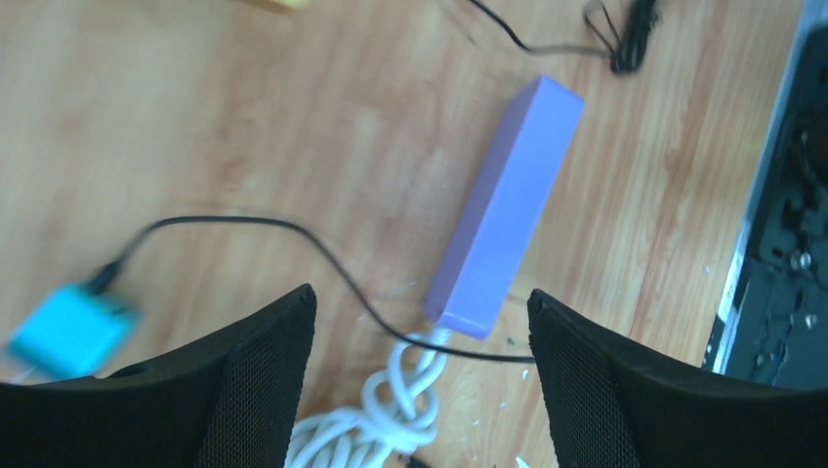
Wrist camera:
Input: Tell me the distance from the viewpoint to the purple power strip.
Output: 24.1 centimetres
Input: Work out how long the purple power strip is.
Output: 15.4 centimetres
